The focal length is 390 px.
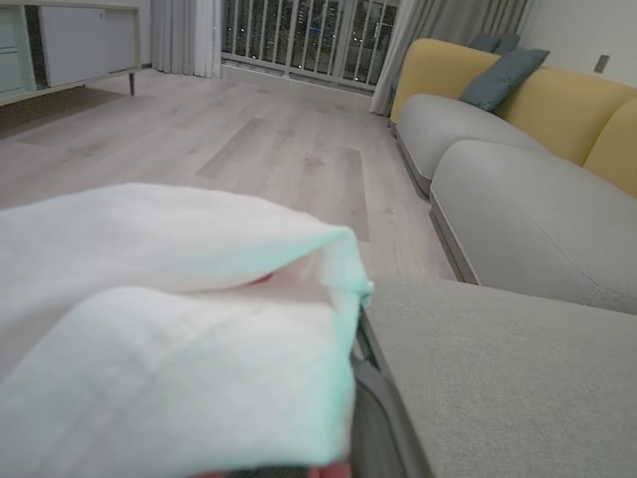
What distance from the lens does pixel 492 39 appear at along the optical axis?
325.3 cm

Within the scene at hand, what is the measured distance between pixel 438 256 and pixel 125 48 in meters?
2.168

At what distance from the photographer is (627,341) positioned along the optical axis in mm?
476

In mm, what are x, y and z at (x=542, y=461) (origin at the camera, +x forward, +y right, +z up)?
(305, 178, -177)

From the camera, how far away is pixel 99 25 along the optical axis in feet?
6.748

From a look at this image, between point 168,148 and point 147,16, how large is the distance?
1.988 m

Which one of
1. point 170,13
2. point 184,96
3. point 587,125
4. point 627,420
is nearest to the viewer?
point 627,420

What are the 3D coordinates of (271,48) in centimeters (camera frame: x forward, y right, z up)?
(394.7, -46.0, 187.2)

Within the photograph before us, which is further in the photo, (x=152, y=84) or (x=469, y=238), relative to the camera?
(x=152, y=84)

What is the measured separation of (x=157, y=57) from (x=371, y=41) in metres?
1.991

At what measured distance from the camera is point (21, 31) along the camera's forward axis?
5.175 ft

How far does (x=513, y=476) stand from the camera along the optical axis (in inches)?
11.46

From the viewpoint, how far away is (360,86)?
405.3 cm

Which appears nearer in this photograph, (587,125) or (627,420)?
(627,420)

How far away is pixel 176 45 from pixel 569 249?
3602mm

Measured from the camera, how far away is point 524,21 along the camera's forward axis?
338.9 cm

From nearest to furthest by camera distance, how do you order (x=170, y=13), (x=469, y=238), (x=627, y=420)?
1. (x=627, y=420)
2. (x=469, y=238)
3. (x=170, y=13)

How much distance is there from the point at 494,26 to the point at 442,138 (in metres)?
2.437

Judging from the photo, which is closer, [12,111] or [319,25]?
[12,111]

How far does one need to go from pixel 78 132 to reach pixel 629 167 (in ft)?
7.676

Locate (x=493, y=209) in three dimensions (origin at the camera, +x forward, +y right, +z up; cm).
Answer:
(110.7, 49.4, 8.2)

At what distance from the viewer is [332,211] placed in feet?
5.360

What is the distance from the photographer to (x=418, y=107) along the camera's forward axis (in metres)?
2.398
